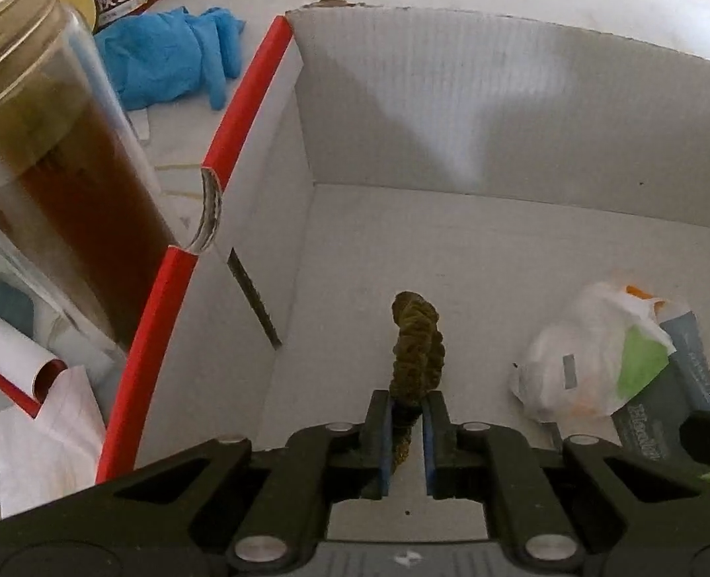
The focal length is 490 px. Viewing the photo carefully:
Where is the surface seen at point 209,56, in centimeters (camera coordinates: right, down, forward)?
(-10.6, -16.3, 31.4)

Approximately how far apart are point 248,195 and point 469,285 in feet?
0.398

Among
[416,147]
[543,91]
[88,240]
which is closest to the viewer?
[88,240]

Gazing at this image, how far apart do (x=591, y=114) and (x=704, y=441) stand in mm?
152

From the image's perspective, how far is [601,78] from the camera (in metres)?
0.185

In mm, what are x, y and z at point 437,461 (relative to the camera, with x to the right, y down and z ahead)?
(16, 34, 94)

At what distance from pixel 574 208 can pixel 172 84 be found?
0.915 feet

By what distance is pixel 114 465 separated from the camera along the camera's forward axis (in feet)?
0.328

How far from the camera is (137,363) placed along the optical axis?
0.112 metres

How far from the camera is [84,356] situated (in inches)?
9.24

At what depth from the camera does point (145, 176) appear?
16.5 centimetres

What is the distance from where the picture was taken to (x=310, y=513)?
70 mm

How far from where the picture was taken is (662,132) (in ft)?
0.652

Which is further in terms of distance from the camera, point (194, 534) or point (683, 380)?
point (683, 380)

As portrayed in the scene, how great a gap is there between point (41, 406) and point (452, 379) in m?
0.202

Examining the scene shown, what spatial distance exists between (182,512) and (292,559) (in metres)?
0.021

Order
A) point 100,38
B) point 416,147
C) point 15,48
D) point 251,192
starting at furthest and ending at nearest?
point 100,38, point 416,147, point 251,192, point 15,48

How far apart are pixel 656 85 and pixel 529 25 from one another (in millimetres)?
67

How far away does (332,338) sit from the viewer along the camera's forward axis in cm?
23.0

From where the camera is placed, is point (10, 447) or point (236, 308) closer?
point (236, 308)

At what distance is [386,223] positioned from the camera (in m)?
0.258

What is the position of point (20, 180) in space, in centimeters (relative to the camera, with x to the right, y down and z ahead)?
(-9.4, -2.9, 11.3)

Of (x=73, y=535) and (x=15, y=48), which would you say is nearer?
(x=73, y=535)
